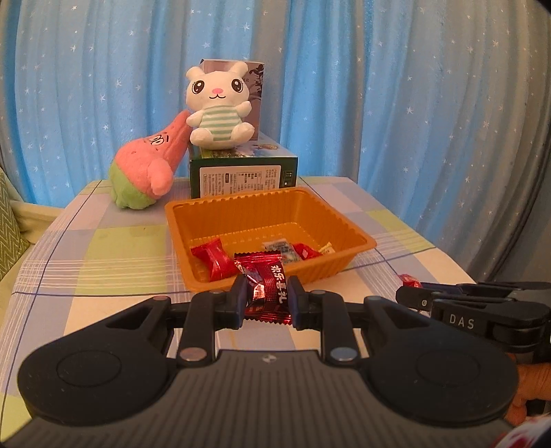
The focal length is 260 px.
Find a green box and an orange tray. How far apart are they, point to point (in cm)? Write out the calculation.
Green box: pixel (257, 165), depth ~ 47.1 cm
Orange tray: pixel (247, 220), depth ~ 47.4 cm
Offset across the image ~ 10.2 cm
Depth offset = 47.4 - 47.1 = 0.3 cm
Straight-line distance = sqrt(offset across the image**2 + depth offset**2) = sqrt(10.2**2 + 0.3**2) = 10.2 cm
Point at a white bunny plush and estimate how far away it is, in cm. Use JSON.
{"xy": [219, 95], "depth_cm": 43.1}
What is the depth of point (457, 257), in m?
0.992
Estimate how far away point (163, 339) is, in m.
0.077
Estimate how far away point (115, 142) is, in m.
0.759
